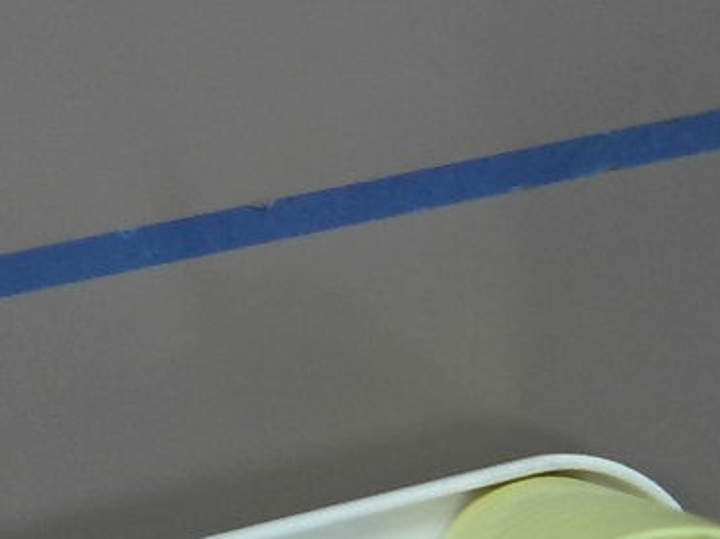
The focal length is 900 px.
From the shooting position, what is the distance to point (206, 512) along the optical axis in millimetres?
217

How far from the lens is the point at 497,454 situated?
0.724 feet

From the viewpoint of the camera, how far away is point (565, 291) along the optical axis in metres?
0.222

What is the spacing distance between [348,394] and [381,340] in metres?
0.015

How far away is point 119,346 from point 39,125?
0.056 meters

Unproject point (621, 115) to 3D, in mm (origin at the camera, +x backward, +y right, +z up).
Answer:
(-223, 65, 39)

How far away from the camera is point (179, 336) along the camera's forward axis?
21.7 cm

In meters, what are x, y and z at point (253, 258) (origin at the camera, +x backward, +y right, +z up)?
(-0.218, -0.026, 0.003)

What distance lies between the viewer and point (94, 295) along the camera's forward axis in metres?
0.216

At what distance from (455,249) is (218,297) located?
59 mm

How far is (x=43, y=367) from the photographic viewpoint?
215 millimetres

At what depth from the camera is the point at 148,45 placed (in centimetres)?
21.6

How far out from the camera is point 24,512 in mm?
214

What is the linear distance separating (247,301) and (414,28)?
0.257ft

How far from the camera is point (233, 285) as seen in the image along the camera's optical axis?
0.218 metres

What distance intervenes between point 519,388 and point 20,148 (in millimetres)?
133

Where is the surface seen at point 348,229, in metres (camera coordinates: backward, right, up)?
(-0.219, -0.003, 0.010)

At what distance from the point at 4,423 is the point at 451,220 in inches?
4.58
